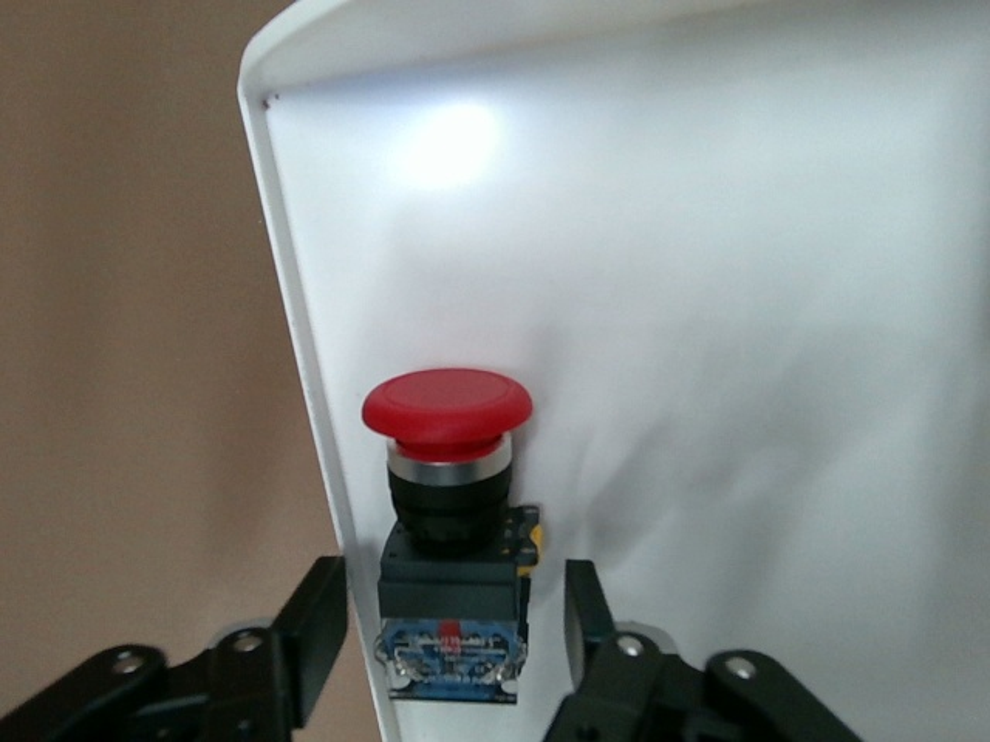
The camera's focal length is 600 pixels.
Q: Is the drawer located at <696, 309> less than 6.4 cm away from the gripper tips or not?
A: No.
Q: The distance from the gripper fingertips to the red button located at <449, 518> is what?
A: 3.3 cm.
